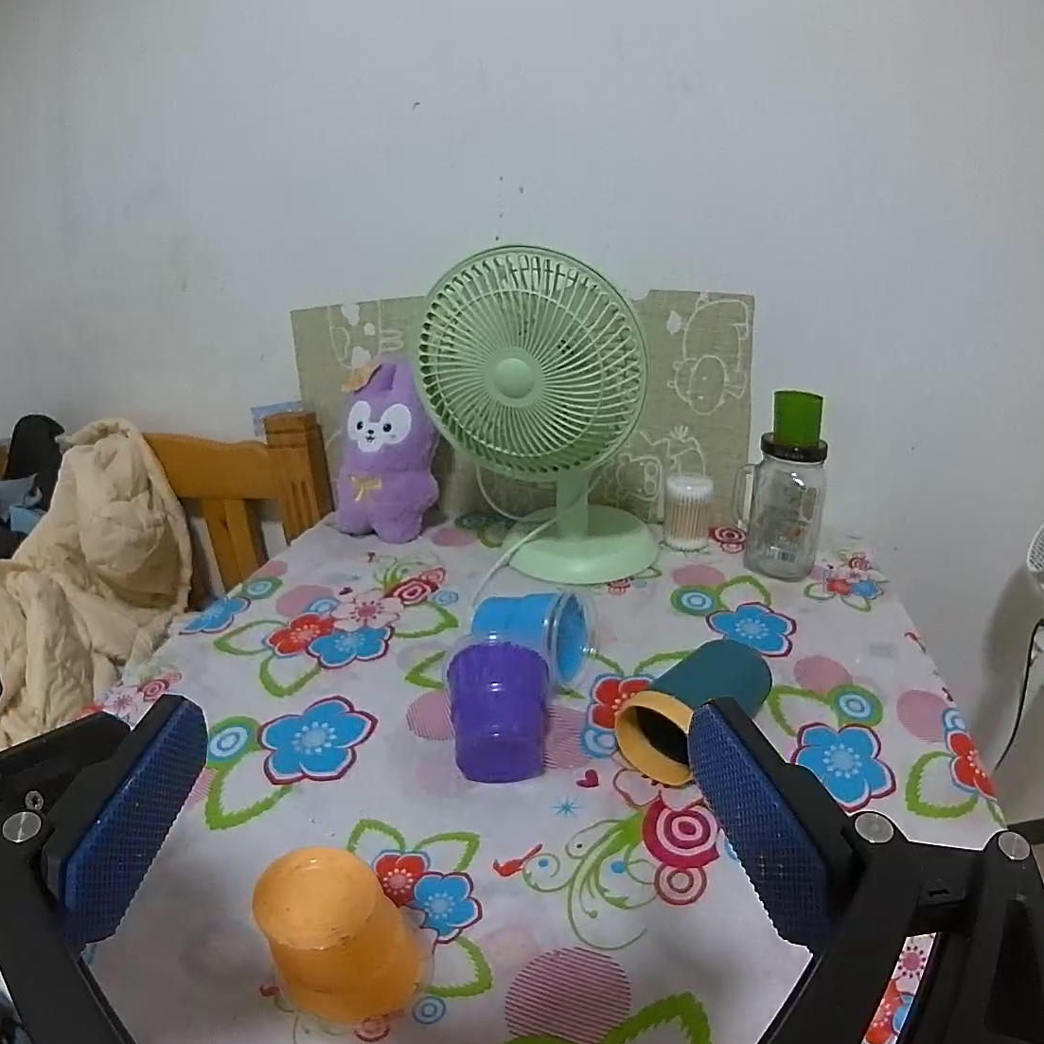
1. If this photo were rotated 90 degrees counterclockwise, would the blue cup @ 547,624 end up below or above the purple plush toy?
above
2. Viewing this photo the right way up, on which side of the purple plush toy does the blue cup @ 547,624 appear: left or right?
right
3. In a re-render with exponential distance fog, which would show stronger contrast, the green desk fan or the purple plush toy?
the green desk fan
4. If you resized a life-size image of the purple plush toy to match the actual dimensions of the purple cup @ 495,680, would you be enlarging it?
no
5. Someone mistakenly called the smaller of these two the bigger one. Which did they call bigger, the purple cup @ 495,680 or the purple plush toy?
the purple cup
